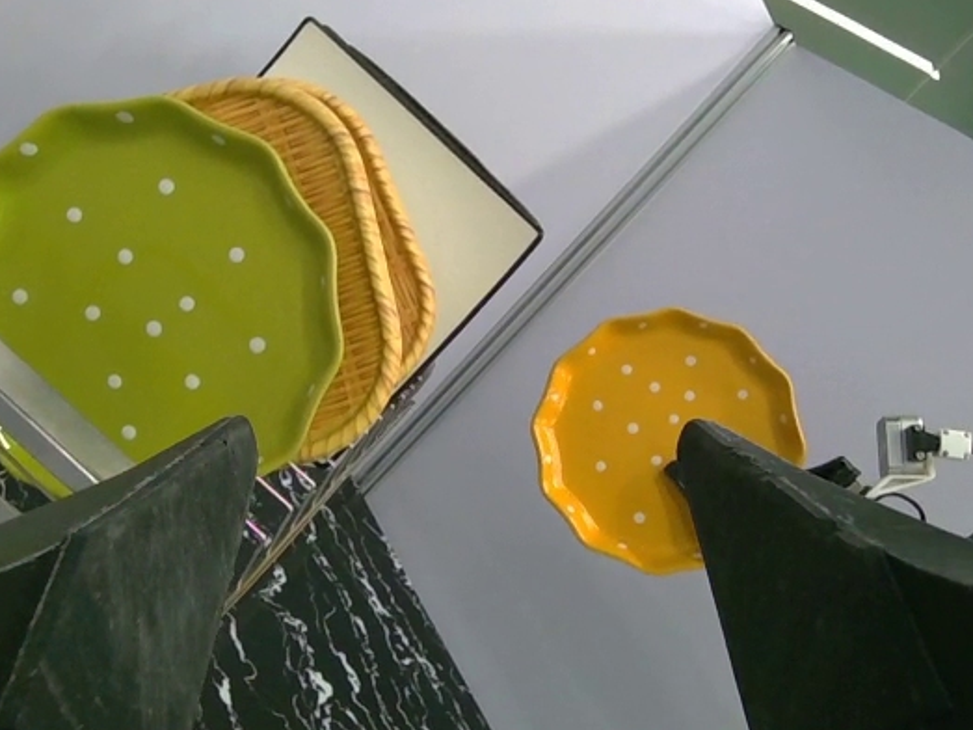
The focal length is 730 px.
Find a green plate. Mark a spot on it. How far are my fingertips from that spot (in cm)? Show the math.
Where the fingertips would meet: at (473, 438), depth ≈ 14.9 cm
Green plate: at (134, 243), depth ≈ 34.3 cm
Forward = object depth - fingertip depth = 34.3 - 14.9 = 19.4 cm
Right of the fingertips ≈ -16.3 cm
Down from the fingertips ≈ -6.7 cm
Distance = √(forward² + right² + down²) = √(19.4² + (-16.3)² + (-6.7)²) = 26.2 cm
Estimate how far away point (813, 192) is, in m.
0.945
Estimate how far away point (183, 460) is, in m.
0.112
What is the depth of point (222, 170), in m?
0.335
